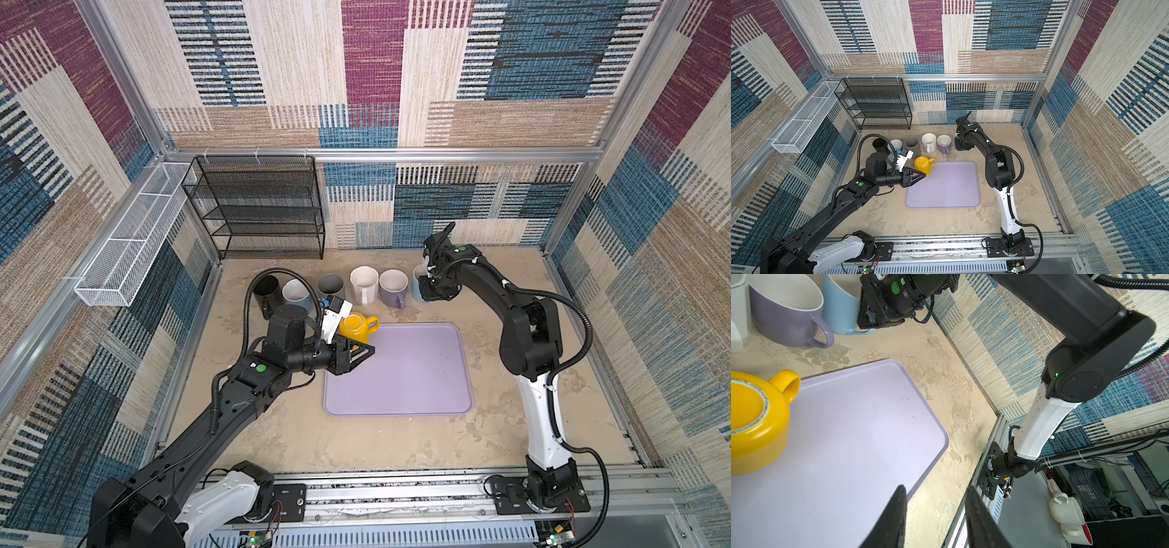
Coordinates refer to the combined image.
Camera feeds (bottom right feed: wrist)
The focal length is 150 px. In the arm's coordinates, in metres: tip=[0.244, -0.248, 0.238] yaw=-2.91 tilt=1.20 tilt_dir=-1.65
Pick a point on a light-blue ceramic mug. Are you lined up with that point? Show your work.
Light-blue ceramic mug: at (839, 303)
Where the gripper would land if it went straight down: (850, 514)
Gap right in the picture ≈ -0.132 m
Gap up in the picture ≈ 0.295 m
Picture right, in the arm's axes = (cos(yaw), sin(yaw)) = (cos(-2.91), sin(-2.91)) = (-0.973, -0.230)
Picture up, in the arm's axes = (-sin(yaw), cos(yaw)) = (0.230, -0.973)
Move = gap right × picture right + gap up × picture up = -0.132 × (-0.973, -0.230) + 0.295 × (0.230, -0.973) = (0.196, -0.257) m
Target = tip + move = (0.244, -0.248) + (0.196, -0.257) = (0.440, -0.505) m
Distance to move = √(0.196² + (-0.257)²) = 0.323 m
Lined up (within 0.02 m)? 0.323 ≥ 0.02, so no
